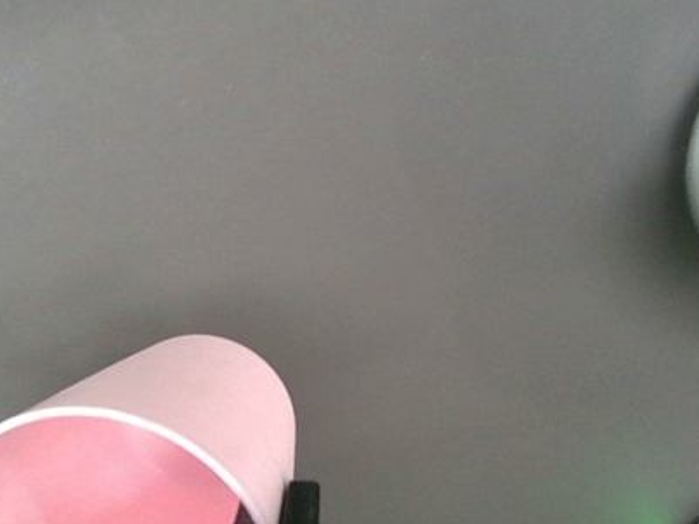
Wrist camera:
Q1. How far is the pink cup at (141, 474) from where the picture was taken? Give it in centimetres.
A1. Its depth is about 20.0 cm.

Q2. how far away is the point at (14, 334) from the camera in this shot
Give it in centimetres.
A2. 65.1 cm, roughly.

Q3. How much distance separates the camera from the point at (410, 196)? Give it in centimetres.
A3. About 60.0 cm.

